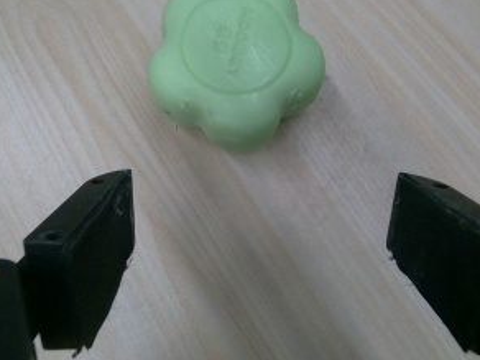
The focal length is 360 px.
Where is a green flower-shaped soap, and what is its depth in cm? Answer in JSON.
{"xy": [235, 76], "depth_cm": 12.2}
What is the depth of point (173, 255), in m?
0.146
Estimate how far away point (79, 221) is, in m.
0.070
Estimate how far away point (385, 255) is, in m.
0.147
